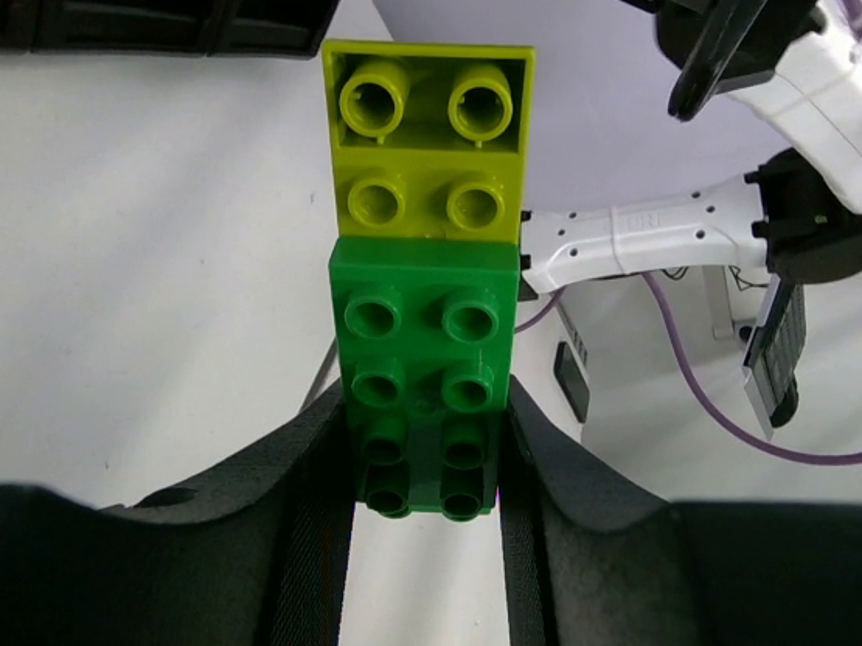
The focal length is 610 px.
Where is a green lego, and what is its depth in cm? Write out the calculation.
Position in the image: (429, 118)
Opposite edges: (331, 138), (525, 145)
Apparent size = sqrt((525 - 331)^2 + (145 - 138)^2) = 194 px
Real size: about 3.1 cm
Depth = focal length * real size / apparent size = 610 * 3.1 / 194 = 9.7 cm
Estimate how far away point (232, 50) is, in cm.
43.2
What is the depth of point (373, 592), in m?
0.541
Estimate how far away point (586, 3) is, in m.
0.648
